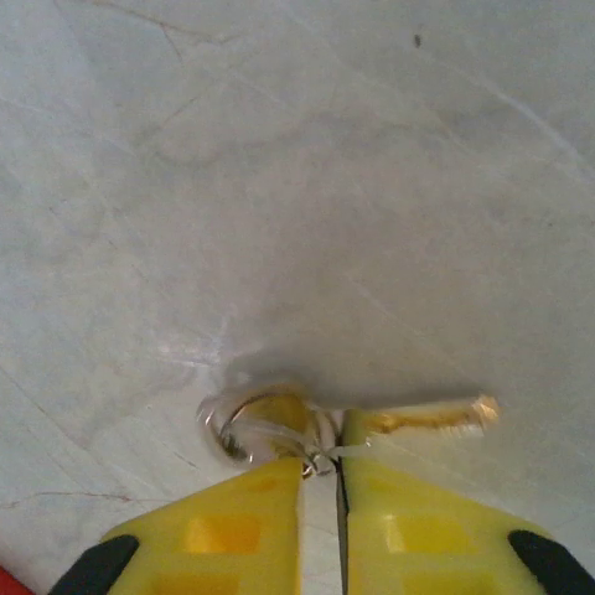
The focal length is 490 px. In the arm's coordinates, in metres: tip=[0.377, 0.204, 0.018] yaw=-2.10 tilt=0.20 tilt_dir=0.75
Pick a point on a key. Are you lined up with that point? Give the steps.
Key: at (431, 420)
Going straight down, the gripper lands at: (324, 472)
Error right in the image: about 0.020 m
Error up in the image: about 0.014 m
Image right, in the arm's axes = (cos(yaw), sin(yaw)) = (cos(-2.10), sin(-2.10)) = (-0.505, -0.863)
Image up, in the arm's axes = (-sin(yaw), cos(yaw)) = (0.863, -0.505)
Move = error right * image right + error up * image up = 0.020 * (-0.505, -0.863) + 0.014 * (0.863, -0.505) = (0.002, -0.024) m
Target = tip + move = (0.377, 0.204) + (0.002, -0.024) = (0.379, 0.180) m
Distance to move = sqrt(0.002^2 + (-0.024)^2) = 0.024 m
Lined up (within 0.02 m)? 0.024 >= 0.02, so no
